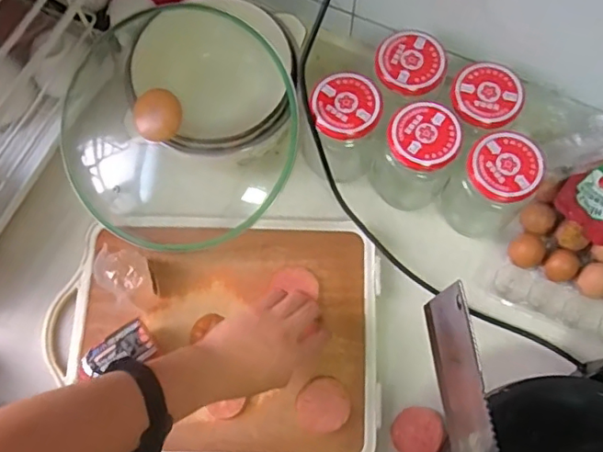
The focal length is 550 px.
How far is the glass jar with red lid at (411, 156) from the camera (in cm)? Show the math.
Edges: (439, 104), (394, 207)
True size ≈ 14.2 cm
Size in pixels = √((439 − 394)² + (207 − 104)²) = 112 px
Depth = focal length × true size / size in pixels = 550 × 14.2 / 112 = 69.7 cm
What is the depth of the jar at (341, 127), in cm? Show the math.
Edges: (345, 72), (345, 182)
True size ≈ 13.8 cm
Size in pixels = 182 − 72 = 110 px
Depth = focal length × true size / size in pixels = 550 × 13.8 / 110 = 69.0 cm
